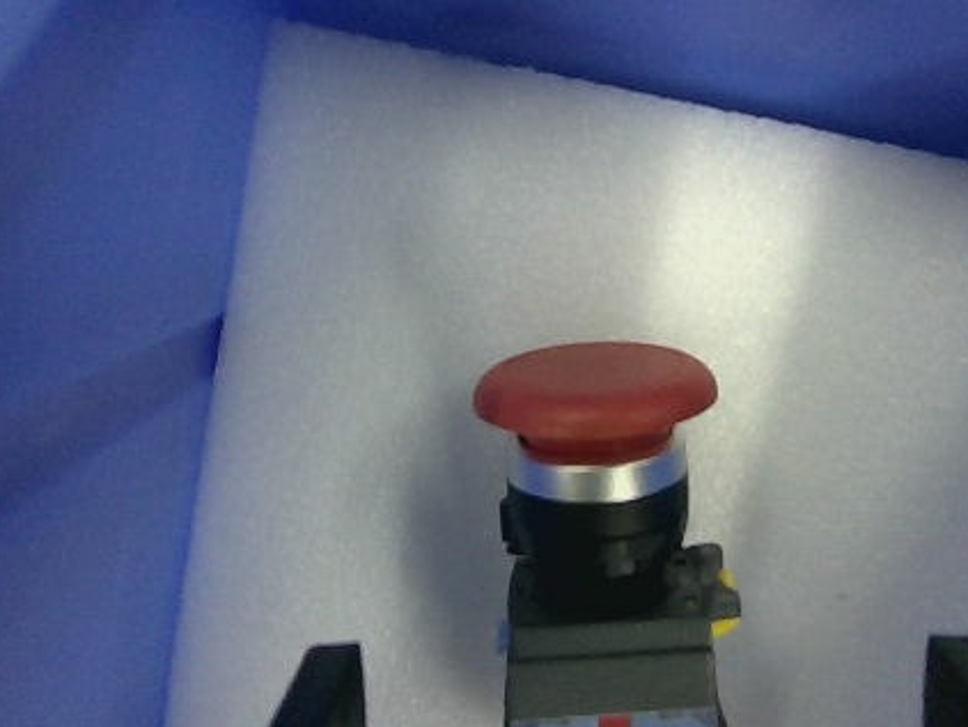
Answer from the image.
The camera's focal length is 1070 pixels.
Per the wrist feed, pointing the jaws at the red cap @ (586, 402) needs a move up.
